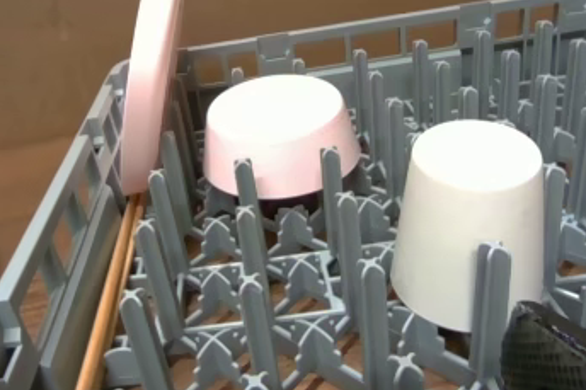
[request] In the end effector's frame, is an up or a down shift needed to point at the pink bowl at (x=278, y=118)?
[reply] down
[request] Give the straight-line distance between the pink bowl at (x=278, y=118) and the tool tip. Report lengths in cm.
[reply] about 28.7 cm
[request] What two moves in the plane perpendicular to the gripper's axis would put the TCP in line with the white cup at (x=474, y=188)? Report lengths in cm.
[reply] 10.2 cm right / 5.2 cm down
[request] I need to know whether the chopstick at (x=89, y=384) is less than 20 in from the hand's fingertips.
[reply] yep
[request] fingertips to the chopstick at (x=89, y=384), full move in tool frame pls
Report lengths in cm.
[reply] 7.3 cm left / 15.6 cm down / 12.1 cm forward
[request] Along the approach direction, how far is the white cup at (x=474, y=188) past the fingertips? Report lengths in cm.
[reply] about 13.5 cm
